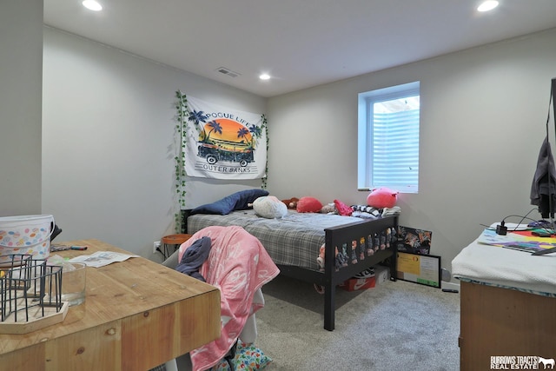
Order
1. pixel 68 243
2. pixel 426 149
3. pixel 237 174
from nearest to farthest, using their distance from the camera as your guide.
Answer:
pixel 68 243 < pixel 426 149 < pixel 237 174

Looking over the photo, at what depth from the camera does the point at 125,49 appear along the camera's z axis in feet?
8.83

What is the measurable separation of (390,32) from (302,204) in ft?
6.64

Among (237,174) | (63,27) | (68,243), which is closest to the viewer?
(68,243)

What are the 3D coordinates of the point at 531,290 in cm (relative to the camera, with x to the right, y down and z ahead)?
(84, 35, 89)

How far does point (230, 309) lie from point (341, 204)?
2.35m

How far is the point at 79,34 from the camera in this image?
2400 millimetres

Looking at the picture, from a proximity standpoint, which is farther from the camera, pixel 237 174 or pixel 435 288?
pixel 237 174

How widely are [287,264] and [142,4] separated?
2281 millimetres

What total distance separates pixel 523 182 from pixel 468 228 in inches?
23.2

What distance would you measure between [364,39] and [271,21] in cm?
87

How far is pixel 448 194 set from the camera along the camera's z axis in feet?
8.83

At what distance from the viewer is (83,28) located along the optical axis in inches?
90.6

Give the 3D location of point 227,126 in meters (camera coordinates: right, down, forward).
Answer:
(-0.69, -0.80, 3.63)

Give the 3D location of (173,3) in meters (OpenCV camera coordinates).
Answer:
(-0.76, -1.33, 1.95)

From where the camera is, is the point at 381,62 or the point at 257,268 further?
the point at 381,62

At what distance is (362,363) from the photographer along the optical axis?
5.15 ft

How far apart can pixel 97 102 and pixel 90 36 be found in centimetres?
58

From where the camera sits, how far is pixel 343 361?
1594 mm

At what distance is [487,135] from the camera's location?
2492 mm

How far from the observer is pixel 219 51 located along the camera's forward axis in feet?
8.87

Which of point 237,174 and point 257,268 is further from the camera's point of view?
point 237,174

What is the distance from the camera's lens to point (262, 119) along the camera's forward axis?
13.6 feet
